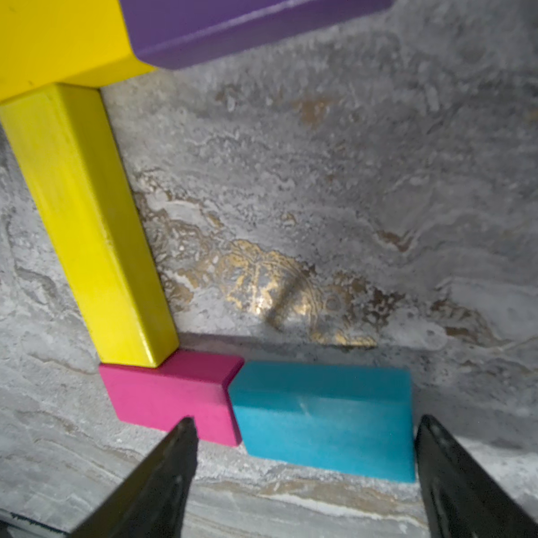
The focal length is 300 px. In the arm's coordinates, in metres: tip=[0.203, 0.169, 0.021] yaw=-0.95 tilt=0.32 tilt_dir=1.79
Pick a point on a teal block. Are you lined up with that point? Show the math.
Teal block: at (320, 414)
Spot straight below the gripper: (313, 429)
Gap right in the picture ≈ 0.002 m
Gap up in the picture ≈ 0.006 m
Picture right, in the arm's axes = (cos(yaw), sin(yaw)) = (cos(-0.95), sin(-0.95)) = (0.582, -0.813)
Picture up, in the arm's axes = (-sin(yaw), cos(yaw)) = (0.813, 0.582)
Move = gap right × picture right + gap up × picture up = 0.002 × (0.582, -0.813) + 0.006 × (0.813, 0.582) = (0.006, 0.002) m
Target = tip + move = (0.203, 0.169) + (0.006, 0.002) = (0.209, 0.171) m
Distance to move = √(0.006² + 0.002²) = 0.006 m
Lined up (within 0.02 m)? 0.006 < 0.02, so yes
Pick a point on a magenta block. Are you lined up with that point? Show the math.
Magenta block: at (172, 395)
Spot straight below the gripper: (313, 429)
Gap right in the picture ≈ -0.056 m
Gap up in the picture ≈ -0.003 m
Picture right, in the arm's axes = (cos(yaw), sin(yaw)) = (cos(-0.95), sin(-0.95)) = (0.582, -0.813)
Picture up, in the arm's axes = (-sin(yaw), cos(yaw)) = (0.813, 0.582)
Move = gap right × picture right + gap up × picture up = -0.056 × (0.582, -0.813) + (-0.003) × (0.813, 0.582) = (-0.035, 0.044) m
Target = tip + move = (0.203, 0.169) + (-0.035, 0.044) = (0.168, 0.213) m
Distance to move = √((-0.035)² + 0.044²) = 0.056 m
Lined up (within 0.02 m)? 0.056 ≥ 0.02, so no
